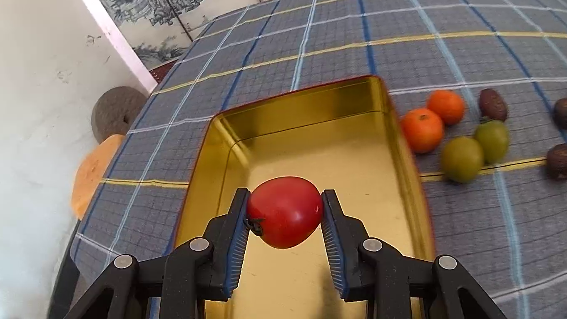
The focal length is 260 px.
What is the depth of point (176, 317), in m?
0.045
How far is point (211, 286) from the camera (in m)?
0.062
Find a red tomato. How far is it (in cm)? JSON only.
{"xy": [284, 210], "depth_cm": 9.7}
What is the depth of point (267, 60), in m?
0.407
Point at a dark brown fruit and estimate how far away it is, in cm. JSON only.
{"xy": [492, 105], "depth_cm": 17.6}
